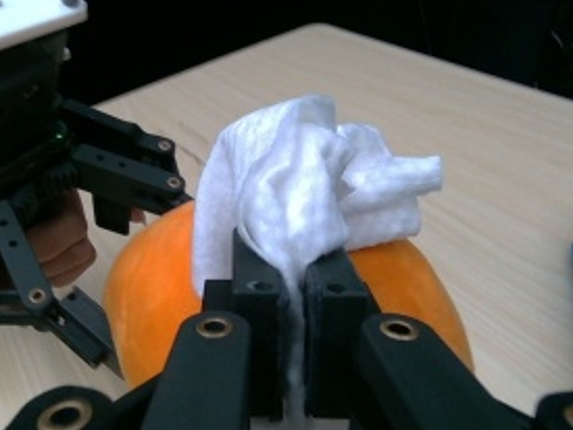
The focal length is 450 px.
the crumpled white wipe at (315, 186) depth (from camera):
9.3 cm
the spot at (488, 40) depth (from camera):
158.6 cm
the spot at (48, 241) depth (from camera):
20.3 cm
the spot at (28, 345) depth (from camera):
28.3 cm
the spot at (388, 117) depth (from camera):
48.5 cm
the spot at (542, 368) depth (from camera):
26.9 cm
